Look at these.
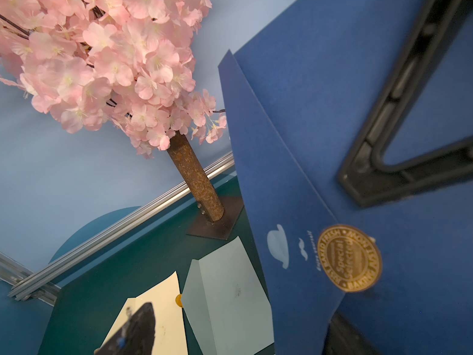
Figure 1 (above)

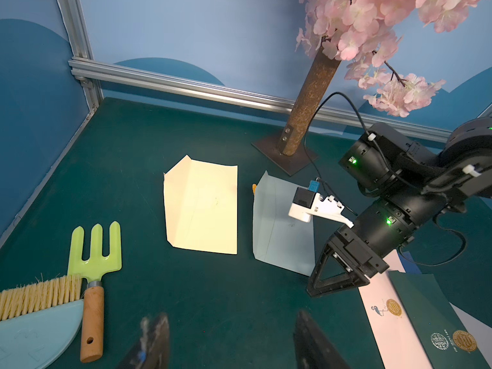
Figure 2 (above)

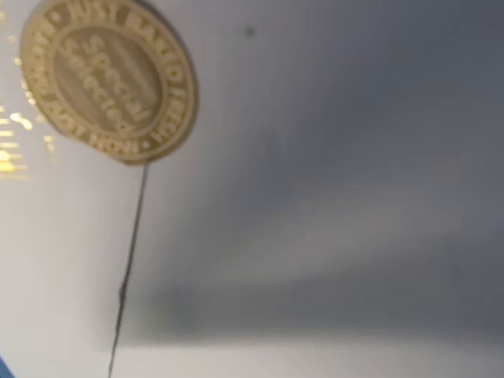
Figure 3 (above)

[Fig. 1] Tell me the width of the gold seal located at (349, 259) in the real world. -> 0.020 meters
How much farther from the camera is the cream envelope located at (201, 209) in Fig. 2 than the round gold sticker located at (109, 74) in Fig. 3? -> 0.336 meters
